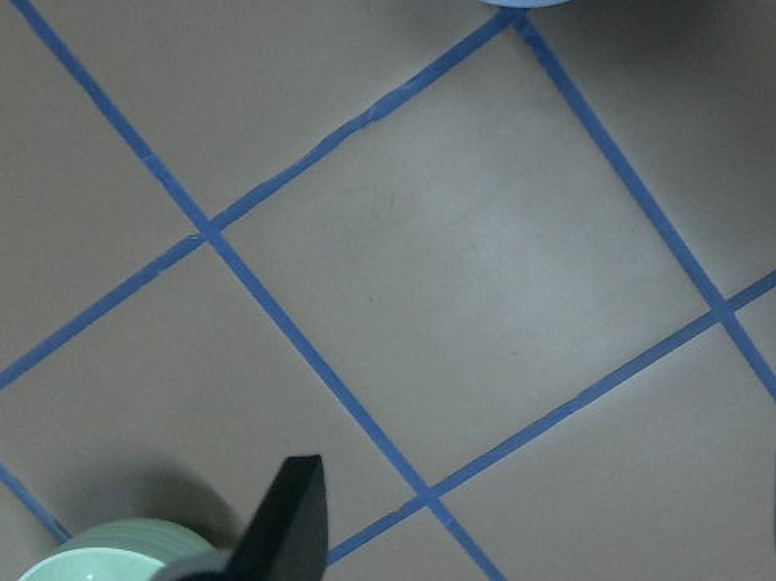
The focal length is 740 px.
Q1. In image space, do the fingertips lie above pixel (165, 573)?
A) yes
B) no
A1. A) yes

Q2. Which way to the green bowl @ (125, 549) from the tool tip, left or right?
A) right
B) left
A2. B) left

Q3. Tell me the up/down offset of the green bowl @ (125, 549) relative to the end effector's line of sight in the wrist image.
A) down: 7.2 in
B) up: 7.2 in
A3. A) down: 7.2 in

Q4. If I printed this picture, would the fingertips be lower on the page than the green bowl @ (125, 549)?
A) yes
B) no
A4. B) no

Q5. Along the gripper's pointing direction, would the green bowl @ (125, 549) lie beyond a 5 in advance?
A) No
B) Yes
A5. B) Yes

